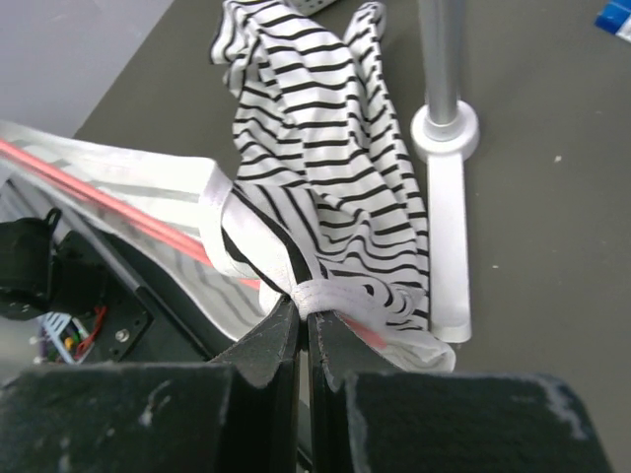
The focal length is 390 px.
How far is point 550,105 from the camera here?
1.111ft

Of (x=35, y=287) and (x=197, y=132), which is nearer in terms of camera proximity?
(x=35, y=287)

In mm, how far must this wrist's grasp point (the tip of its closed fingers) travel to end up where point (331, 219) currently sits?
205

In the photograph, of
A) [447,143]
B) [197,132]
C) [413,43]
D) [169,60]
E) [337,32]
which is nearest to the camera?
[447,143]

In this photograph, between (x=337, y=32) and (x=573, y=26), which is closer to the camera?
(x=573, y=26)

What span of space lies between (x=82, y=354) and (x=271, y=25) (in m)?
0.416

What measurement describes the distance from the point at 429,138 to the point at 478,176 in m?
0.056

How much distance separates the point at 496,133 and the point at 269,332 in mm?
331

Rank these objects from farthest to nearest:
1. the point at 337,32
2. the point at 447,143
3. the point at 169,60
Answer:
the point at 169,60
the point at 337,32
the point at 447,143

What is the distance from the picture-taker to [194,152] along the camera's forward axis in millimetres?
481

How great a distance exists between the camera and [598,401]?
27.0 cm

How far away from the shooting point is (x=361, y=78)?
0.361 m

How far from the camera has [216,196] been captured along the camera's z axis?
160 mm

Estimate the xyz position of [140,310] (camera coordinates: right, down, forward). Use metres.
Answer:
(-0.196, 0.080, 0.429)

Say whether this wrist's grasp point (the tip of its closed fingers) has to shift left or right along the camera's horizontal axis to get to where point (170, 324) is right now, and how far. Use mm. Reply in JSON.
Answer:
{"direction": "left", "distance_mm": 155}

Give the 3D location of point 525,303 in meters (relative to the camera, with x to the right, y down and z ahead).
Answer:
(0.166, 0.050, 0.303)

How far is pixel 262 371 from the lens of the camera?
70 mm

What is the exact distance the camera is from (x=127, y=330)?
16.90 inches

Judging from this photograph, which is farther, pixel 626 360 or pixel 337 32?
pixel 337 32

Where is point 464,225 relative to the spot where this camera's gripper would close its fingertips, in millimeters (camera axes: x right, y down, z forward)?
(127, -32, 169)

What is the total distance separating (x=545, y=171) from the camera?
0.325 meters

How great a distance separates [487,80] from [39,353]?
23.33 inches

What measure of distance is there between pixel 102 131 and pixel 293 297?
0.567 metres

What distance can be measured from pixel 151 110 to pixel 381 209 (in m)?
0.380

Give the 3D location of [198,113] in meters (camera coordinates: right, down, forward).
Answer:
(-0.151, -0.163, 0.497)

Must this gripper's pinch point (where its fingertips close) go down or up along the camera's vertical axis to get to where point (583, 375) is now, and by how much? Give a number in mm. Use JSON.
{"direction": "down", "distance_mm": 79}

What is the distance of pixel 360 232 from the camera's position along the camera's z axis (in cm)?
33.5
